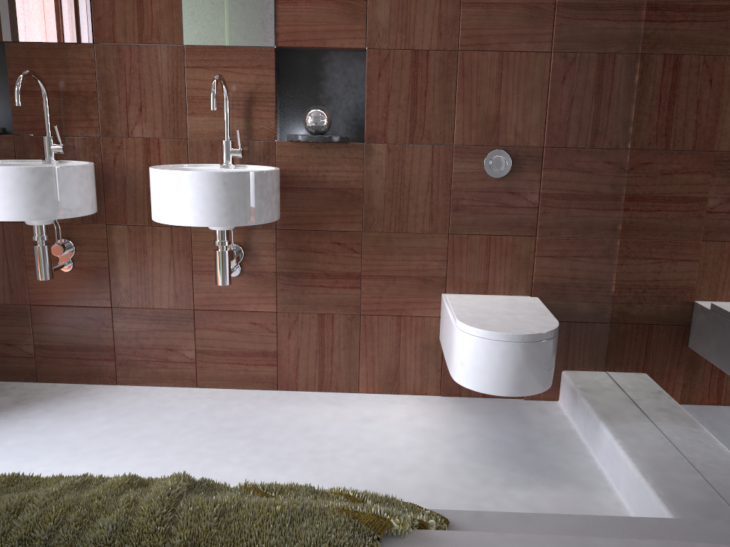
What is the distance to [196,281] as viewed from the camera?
2374 mm

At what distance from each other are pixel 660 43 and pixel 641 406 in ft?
3.80

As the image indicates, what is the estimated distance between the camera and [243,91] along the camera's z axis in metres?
2.22

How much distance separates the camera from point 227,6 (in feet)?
7.06

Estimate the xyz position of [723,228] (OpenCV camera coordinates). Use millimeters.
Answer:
(900, -112, 1585)

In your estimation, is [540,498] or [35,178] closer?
[540,498]

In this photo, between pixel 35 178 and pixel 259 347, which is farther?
pixel 259 347

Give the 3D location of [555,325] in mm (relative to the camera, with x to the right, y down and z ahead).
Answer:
(574, 156, 1904)

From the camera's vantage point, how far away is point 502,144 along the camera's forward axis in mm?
2225

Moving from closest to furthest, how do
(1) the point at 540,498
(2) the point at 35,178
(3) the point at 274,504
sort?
(3) the point at 274,504, (1) the point at 540,498, (2) the point at 35,178

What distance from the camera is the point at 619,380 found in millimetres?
2236

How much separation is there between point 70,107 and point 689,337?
2.15m

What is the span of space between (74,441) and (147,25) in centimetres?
142

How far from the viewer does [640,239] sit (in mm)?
2094

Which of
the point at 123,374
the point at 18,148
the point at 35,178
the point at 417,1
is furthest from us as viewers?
the point at 123,374

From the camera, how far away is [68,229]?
2343 mm

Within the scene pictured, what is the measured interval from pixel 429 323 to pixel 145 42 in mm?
1424

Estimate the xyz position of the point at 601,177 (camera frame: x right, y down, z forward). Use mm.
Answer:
(835, -339, 2233)

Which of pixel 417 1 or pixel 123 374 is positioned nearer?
pixel 417 1

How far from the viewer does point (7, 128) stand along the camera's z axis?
2386mm

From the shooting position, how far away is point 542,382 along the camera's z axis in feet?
6.19

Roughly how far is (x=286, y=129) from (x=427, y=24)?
0.63 metres

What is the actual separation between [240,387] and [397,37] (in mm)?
1417
